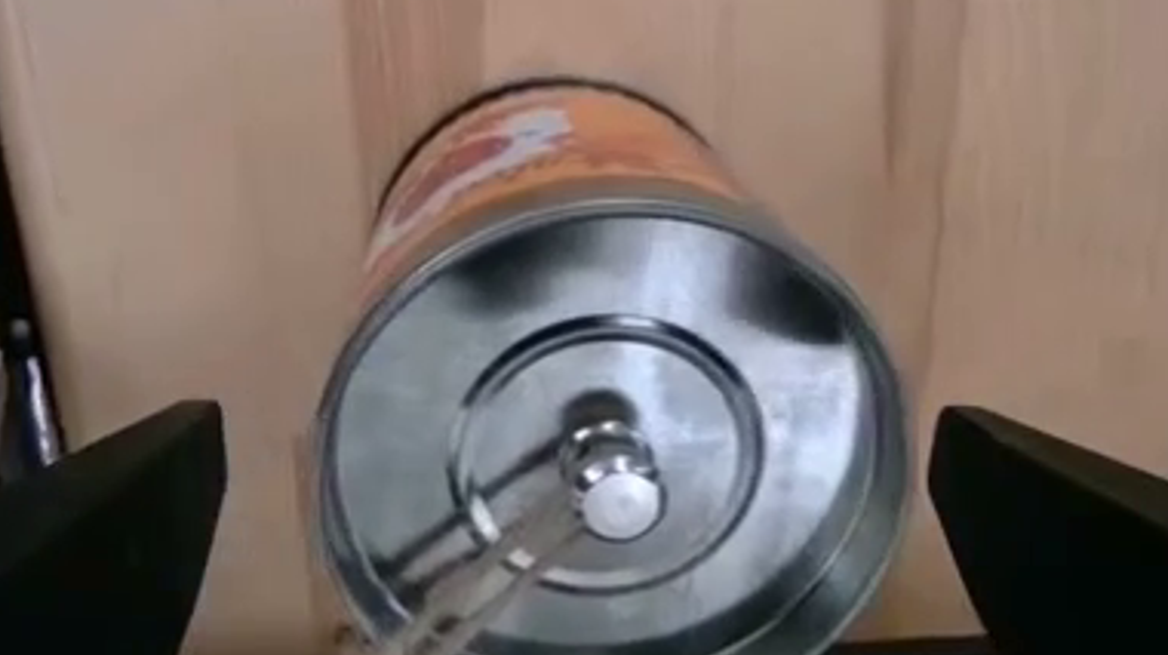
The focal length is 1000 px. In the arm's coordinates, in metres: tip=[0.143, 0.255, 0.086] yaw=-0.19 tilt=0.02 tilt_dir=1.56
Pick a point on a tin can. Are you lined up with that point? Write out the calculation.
Tin can: pixel (613, 358)
Spot straight below the gripper: (581, 380)
Gap right in the picture: about 0.004 m
Gap up in the picture: about 0.003 m
Picture right, in the arm's axes = (cos(yaw), sin(yaw)) = (cos(-0.19), sin(-0.19)) = (0.982, -0.189)
Picture up, in the arm's axes = (-sin(yaw), cos(yaw)) = (0.189, 0.982)
Move = gap right * picture right + gap up * picture up = 0.004 * (0.982, -0.189) + 0.003 * (0.189, 0.982) = (0.004, 0.002) m
Target = tip + move = (0.143, 0.255) + (0.004, 0.002) = (0.147, 0.257) m
Length of the move = sqrt(0.004^2 + 0.002^2) = 0.004 m
Lined up (within 0.02 m)? 0.004 < 0.02, so yes
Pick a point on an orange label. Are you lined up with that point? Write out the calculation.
Orange label: pixel (551, 133)
Spot straight below the gripper: (581, 380)
Gap right in the picture: about -0.003 m
Gap up in the picture: about 0.024 m
Picture right, in the arm's axes = (cos(yaw), sin(yaw)) = (cos(-0.19), sin(-0.19)) = (0.982, -0.189)
Picture up, in the arm's axes = (-sin(yaw), cos(yaw)) = (0.189, 0.982)
Move = gap right * picture right + gap up * picture up = -0.003 * (0.982, -0.189) + 0.024 * (0.189, 0.982) = (0.002, 0.024) m
Target = tip + move = (0.143, 0.255) + (0.002, 0.024) = (0.145, 0.279) m
Length of the move = sqrt(0.002^2 + 0.024^2) = 0.024 m
Lined up (within 0.02 m)? 0.024 >= 0.02, so no
